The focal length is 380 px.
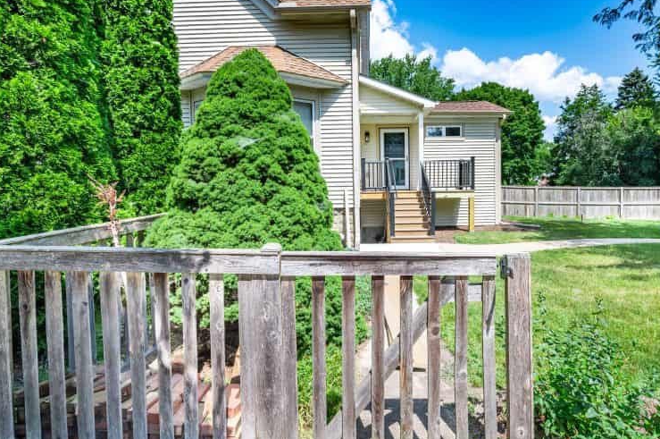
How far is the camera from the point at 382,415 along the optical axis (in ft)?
7.13

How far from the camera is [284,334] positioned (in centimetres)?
217

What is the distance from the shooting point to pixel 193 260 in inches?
84.2

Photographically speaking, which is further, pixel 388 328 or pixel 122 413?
pixel 388 328

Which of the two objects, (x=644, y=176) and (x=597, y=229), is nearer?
(x=597, y=229)

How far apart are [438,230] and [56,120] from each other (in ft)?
36.8

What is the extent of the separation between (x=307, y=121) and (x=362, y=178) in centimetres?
443

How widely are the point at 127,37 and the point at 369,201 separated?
7564 mm

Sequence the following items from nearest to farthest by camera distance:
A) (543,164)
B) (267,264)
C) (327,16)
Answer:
1. (267,264)
2. (327,16)
3. (543,164)

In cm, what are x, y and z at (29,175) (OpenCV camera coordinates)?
(-287, -45, 400)

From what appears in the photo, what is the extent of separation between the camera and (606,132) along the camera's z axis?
23380mm

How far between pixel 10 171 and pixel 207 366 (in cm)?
263

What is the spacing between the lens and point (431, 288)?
7.08 feet

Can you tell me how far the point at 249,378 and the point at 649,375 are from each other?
8.06ft

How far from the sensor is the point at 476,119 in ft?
43.9

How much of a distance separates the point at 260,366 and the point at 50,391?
1196 mm

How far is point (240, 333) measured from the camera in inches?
86.0

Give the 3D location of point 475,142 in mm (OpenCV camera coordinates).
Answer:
(5390, -2849, 13487)

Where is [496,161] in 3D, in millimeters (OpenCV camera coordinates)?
(6142, -2157, 13457)

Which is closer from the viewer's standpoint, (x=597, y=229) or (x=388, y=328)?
(x=388, y=328)

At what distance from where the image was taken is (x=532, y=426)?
82.0 inches

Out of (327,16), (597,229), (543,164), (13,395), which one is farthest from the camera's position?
(543,164)

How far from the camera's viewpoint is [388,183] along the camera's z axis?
35.4 ft
